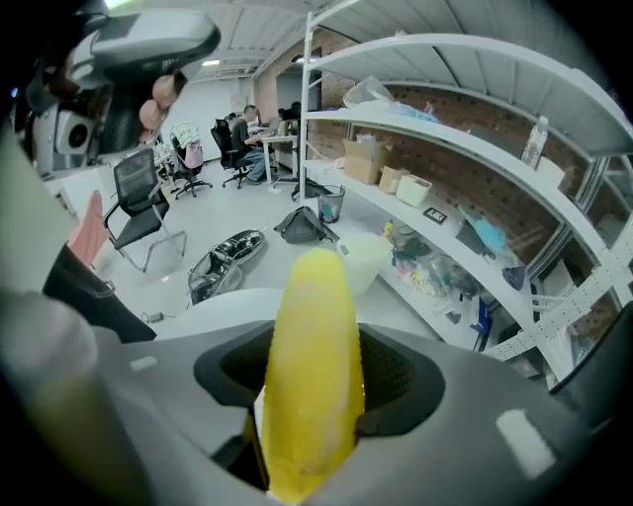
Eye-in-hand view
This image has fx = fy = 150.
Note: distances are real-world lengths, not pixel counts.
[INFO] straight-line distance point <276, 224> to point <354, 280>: 41.1 inches.
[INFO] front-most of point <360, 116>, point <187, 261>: Point <360, 116>.
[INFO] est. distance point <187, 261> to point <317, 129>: 88.9 inches.
